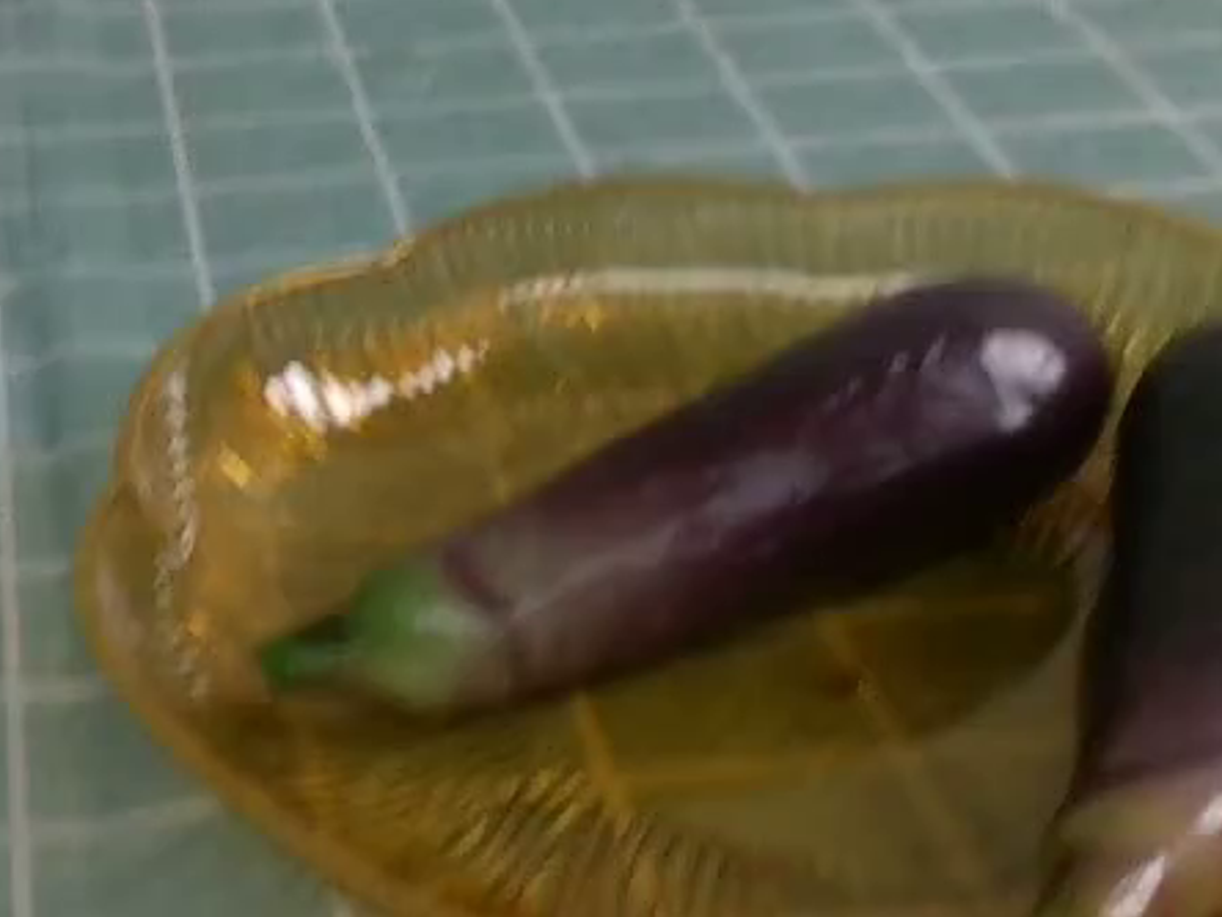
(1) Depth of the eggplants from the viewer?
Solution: The distance between the lens and the eggplants is 0.407 m.
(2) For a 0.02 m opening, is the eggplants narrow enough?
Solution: no
